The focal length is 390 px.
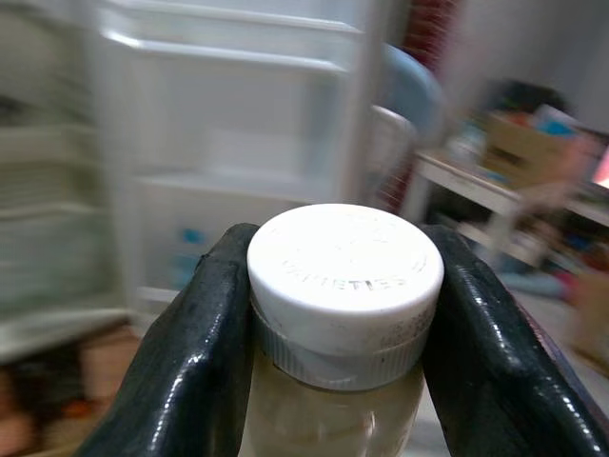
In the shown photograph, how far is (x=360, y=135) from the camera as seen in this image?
57.0 cm

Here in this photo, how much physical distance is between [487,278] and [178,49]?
548mm

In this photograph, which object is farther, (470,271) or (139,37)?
(139,37)

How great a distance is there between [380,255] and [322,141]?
0.556 m

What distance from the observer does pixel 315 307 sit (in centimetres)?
6.1

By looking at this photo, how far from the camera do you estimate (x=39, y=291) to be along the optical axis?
85.1cm

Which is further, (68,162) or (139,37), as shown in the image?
(68,162)

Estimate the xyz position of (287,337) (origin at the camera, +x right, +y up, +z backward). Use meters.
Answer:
(-0.003, -0.019, -0.065)

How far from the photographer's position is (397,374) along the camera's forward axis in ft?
0.233

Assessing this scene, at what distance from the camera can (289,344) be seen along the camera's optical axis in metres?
0.066

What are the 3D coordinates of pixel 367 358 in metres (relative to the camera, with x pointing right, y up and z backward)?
(0.011, -0.023, -0.066)

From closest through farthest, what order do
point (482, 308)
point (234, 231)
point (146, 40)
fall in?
point (482, 308) < point (234, 231) < point (146, 40)

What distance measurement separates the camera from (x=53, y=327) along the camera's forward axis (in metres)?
0.839

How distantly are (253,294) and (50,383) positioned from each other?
1.116m

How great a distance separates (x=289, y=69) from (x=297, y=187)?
0.183 metres

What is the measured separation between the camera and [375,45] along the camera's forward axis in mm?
527

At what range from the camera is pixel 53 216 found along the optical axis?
2.703ft

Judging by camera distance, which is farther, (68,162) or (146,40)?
(68,162)

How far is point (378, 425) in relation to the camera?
7.8 centimetres

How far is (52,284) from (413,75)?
2.979ft

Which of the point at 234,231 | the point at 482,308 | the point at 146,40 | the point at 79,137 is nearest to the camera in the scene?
the point at 482,308

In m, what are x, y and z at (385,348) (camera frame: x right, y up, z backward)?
(0.014, -0.021, -0.065)

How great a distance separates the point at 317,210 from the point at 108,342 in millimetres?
937
